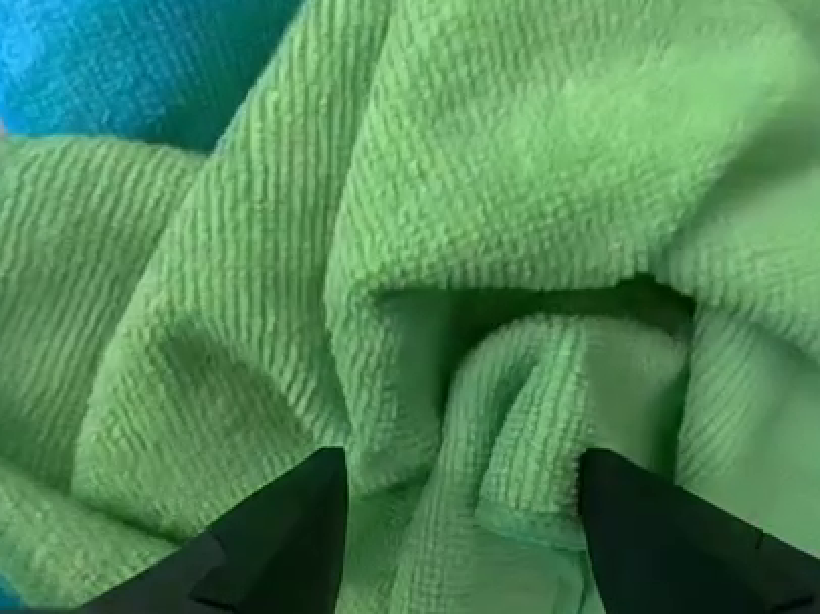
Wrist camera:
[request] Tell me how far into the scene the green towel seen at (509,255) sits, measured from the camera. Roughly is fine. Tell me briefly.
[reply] Depth: 10 centimetres.
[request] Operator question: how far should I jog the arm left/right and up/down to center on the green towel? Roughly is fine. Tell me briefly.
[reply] Just 0 centimetres to the right and 4 centimetres up.
